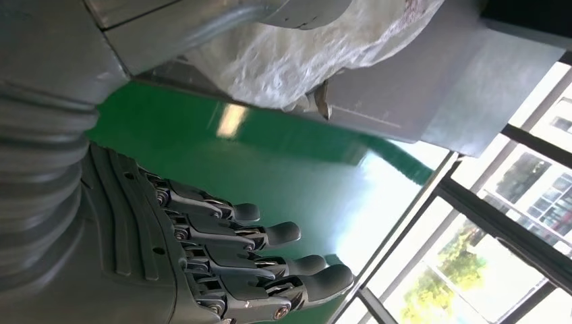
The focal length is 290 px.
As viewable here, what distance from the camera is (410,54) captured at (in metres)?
0.28

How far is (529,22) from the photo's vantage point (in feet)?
0.85

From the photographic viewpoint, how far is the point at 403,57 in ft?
0.91
